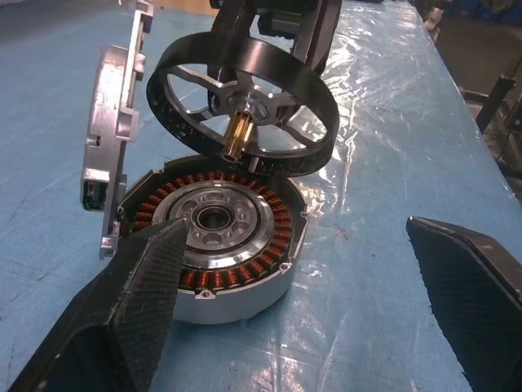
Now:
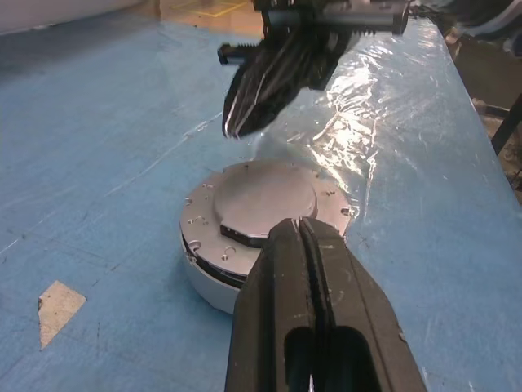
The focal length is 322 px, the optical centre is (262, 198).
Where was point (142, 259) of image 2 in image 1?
[77, 265]
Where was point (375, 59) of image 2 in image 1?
[353, 39]
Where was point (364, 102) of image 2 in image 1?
[342, 83]
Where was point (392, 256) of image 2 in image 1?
[374, 249]
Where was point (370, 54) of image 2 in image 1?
[348, 35]
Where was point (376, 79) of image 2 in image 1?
[354, 59]
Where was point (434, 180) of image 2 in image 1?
[418, 162]
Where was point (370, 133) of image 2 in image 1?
[348, 114]
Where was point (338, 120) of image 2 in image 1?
hidden
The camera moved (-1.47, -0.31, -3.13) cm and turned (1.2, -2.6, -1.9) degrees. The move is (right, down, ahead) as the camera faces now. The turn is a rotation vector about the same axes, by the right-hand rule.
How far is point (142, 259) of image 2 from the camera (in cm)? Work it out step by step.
In image 1: (77, 265)
Lens distortion: small
With the camera's turn undone = (77, 265) rotated by (-1.2, 2.6, 1.9) degrees = (93, 265)
Shift in x = 93 - 142 = -49 px
Pixels from centre = 93 - 262 = -169 px
Depth = (focal length * move right - pixels from centre * move ahead) / shift = (322 * (-1.47) - (-169) * (-3.13)) / (-49) = (-473.34 - 528.97) / (-49) = -1002.31 / (-49) = 20.5 cm
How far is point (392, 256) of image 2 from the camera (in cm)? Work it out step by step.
In image 1: (374, 249)
Lens distortion: small
With the camera's turn undone = (374, 249) rotated by (-1.2, 2.6, 1.9) degrees = (389, 261)
Shift in y = 261 - 256 = 5 px, too small to triangulate
Depth by eye: about 20.9 cm
